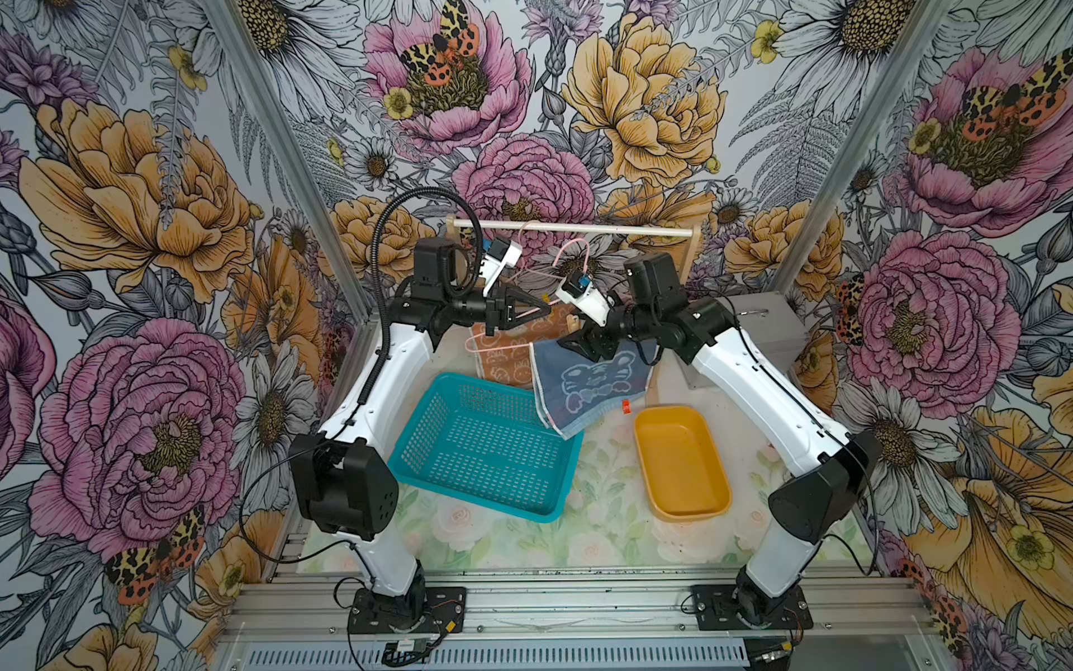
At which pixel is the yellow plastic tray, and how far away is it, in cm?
(683, 468), 92.3 cm
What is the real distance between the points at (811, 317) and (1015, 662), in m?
0.704
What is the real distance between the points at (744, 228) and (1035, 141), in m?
0.522
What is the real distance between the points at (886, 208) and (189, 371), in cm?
128.9
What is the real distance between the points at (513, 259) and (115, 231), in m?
0.520
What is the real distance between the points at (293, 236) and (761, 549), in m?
1.076
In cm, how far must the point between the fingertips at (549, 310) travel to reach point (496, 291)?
9.3
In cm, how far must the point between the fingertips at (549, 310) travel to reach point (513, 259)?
10.2
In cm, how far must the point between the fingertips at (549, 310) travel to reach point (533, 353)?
10.8
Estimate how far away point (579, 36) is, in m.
0.774
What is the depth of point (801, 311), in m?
1.122
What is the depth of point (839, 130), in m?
0.895
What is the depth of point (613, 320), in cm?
65.5
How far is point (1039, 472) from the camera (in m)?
0.587
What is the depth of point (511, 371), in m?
1.026
